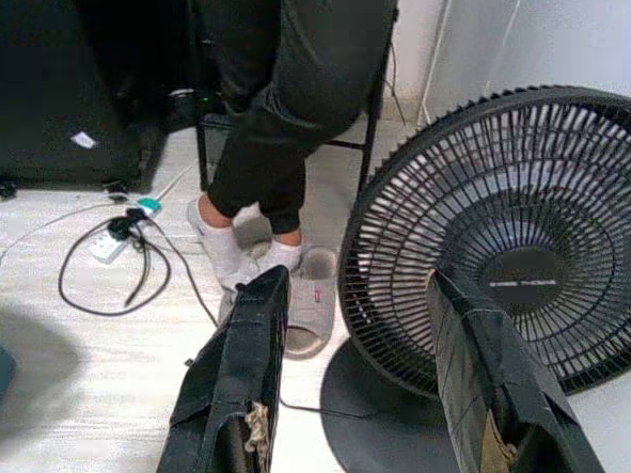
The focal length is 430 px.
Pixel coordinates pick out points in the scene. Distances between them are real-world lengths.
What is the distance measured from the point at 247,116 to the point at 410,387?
420 millimetres

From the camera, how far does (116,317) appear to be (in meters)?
0.86

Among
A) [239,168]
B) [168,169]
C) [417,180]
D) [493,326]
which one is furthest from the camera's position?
[168,169]

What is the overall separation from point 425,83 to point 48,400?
3.763 ft

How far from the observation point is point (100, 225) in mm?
1008

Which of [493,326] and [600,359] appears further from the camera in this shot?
[600,359]

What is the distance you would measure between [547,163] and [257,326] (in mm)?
321

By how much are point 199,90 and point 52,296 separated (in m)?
0.53

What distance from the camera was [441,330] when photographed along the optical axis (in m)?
0.09

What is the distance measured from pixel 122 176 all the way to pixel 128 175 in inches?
0.66

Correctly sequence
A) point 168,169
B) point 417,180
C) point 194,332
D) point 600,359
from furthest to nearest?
point 168,169, point 194,332, point 600,359, point 417,180

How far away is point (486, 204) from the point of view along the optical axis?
0.35 m

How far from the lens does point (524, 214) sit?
352 millimetres

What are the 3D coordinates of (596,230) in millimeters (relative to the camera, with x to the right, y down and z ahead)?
(232, -5, 359)

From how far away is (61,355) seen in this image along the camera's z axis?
809mm

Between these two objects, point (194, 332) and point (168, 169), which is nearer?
point (194, 332)

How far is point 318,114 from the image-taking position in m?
0.54

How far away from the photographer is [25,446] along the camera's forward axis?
2.310ft

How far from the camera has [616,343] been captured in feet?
1.33

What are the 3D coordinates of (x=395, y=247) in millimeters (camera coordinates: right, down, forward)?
(68, 9, 372)

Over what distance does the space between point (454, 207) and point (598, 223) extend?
12.1 centimetres

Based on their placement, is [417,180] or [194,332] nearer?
[417,180]

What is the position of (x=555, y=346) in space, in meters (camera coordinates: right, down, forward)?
(0.230, 0.105, 0.417)
